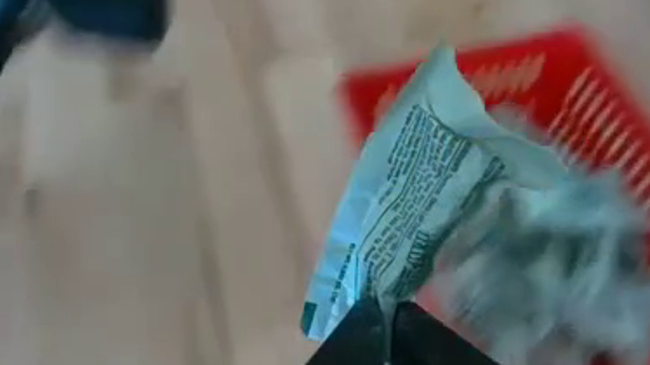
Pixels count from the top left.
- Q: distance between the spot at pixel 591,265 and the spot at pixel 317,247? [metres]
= 0.116
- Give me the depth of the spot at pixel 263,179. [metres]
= 0.283
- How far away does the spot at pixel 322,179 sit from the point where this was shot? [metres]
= 0.281
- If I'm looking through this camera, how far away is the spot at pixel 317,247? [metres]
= 0.257
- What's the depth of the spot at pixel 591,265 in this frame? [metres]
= 0.199
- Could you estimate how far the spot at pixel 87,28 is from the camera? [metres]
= 0.203
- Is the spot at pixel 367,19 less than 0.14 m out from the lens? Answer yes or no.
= no
